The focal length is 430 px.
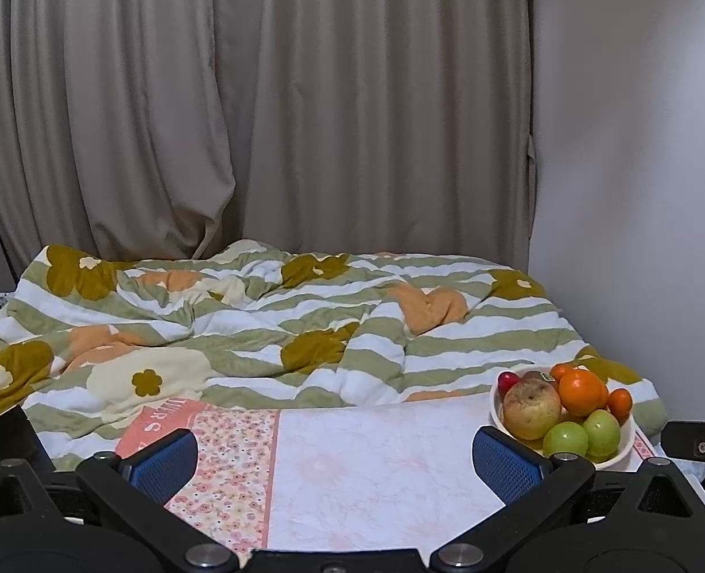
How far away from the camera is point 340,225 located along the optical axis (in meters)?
1.621

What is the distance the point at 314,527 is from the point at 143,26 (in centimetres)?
148.1

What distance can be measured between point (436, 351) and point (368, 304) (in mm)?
230

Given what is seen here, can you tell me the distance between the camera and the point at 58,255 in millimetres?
1051

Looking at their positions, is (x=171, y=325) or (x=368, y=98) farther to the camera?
(x=368, y=98)

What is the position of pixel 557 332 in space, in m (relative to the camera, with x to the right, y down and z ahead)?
(0.528, 0.107, 1.010)

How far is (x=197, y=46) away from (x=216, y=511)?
1335 mm

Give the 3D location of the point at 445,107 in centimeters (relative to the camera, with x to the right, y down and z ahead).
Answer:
(33.3, -64.8, 142.7)

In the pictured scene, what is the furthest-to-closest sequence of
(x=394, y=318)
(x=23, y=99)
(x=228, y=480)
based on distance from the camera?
(x=23, y=99), (x=394, y=318), (x=228, y=480)

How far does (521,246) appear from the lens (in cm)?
156.1

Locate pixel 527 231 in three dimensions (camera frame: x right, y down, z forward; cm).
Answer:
(66.2, -22.2, 153.0)

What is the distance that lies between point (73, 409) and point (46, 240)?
3.220ft

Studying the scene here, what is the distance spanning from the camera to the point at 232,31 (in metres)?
1.246

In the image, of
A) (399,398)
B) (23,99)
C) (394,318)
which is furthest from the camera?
(23,99)

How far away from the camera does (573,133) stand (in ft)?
3.883

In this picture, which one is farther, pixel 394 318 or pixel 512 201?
pixel 512 201

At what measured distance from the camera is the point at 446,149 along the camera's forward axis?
1508 millimetres

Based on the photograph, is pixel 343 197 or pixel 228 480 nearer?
pixel 228 480

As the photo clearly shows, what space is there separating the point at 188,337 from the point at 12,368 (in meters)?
0.477

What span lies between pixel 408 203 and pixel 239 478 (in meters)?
1.333

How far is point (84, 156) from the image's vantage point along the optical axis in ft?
4.075

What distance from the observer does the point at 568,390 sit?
1.454 feet

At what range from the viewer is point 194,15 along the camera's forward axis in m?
1.121
